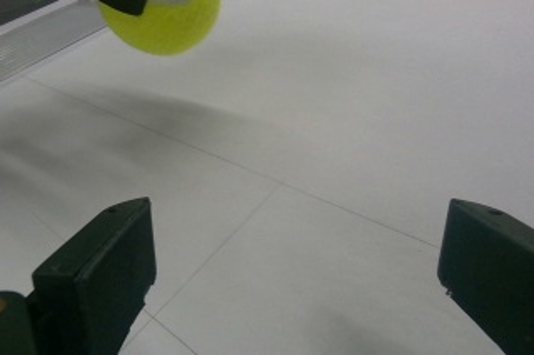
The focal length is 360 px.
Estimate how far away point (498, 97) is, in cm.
21.8
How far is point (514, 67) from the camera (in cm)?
23.6
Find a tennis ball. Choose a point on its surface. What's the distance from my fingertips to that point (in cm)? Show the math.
Where the fingertips would meet: pixel (291, 227), depth ≈ 11.2 cm
Tennis ball: pixel (174, 24), depth ≈ 19.6 cm
Forward = object depth - fingertip depth = 19.6 - 11.2 = 8.4 cm
Right of the fingertips ≈ -5.7 cm
Down from the fingertips ≈ -10.4 cm
Total distance = sqrt(forward^2 + right^2 + down^2) = sqrt(8.4^2 + (-5.7)^2 + (-10.4)^2) = 14.5 cm
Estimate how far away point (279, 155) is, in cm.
21.4
